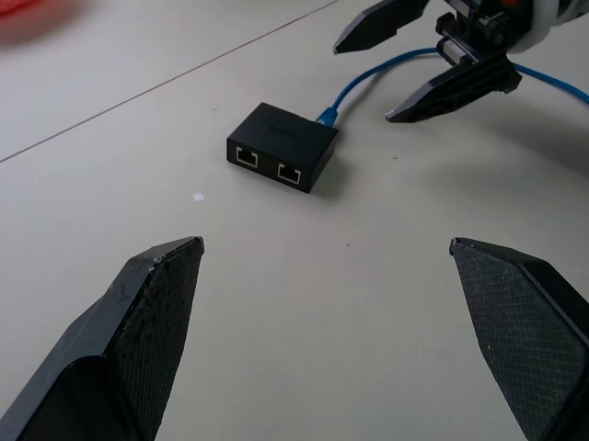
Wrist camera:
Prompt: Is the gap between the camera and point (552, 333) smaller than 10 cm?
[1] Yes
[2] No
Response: 1

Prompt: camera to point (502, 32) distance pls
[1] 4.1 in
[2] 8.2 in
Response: 2

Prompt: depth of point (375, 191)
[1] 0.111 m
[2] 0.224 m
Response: 2

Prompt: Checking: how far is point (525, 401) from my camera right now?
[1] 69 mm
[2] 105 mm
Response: 1

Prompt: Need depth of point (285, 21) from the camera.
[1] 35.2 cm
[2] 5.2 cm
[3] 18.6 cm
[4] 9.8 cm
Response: 1

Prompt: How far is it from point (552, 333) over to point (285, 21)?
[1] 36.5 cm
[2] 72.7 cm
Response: 1

